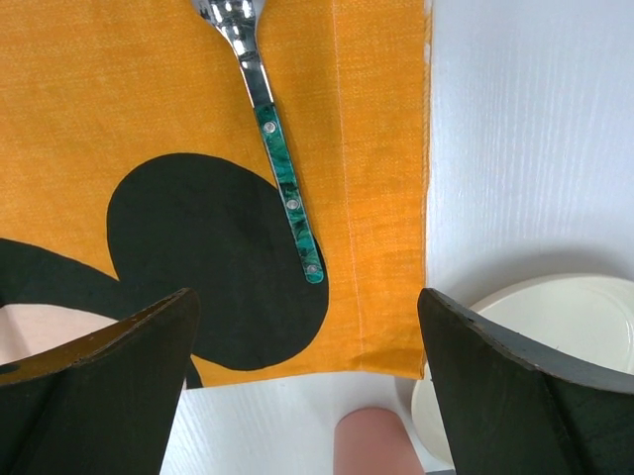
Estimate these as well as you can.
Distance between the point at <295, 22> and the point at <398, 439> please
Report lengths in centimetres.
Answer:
28.8 centimetres.
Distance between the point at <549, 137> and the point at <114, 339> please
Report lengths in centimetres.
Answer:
24.7 centimetres.
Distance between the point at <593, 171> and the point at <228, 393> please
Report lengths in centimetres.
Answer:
30.0 centimetres.
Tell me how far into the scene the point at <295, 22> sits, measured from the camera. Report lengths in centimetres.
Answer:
19.3 centimetres.
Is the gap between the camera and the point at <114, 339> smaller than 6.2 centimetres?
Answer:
No.
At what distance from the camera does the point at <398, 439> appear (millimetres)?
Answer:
292 millimetres.
